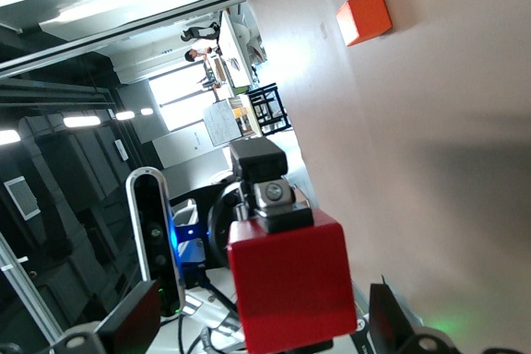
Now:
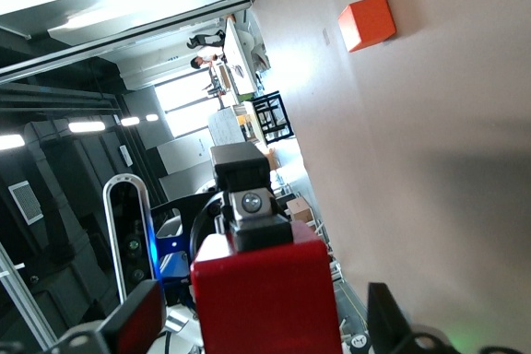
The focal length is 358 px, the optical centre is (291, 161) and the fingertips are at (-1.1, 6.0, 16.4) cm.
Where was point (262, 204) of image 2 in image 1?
[283, 193]
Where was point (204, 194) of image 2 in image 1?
[217, 186]
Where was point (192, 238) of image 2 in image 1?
[210, 225]
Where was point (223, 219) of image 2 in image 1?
[247, 207]
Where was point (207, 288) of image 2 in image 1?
[242, 264]
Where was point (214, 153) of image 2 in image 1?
[234, 148]
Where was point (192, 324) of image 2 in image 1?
[206, 307]
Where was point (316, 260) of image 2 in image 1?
[335, 240]
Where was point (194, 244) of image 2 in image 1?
[213, 231]
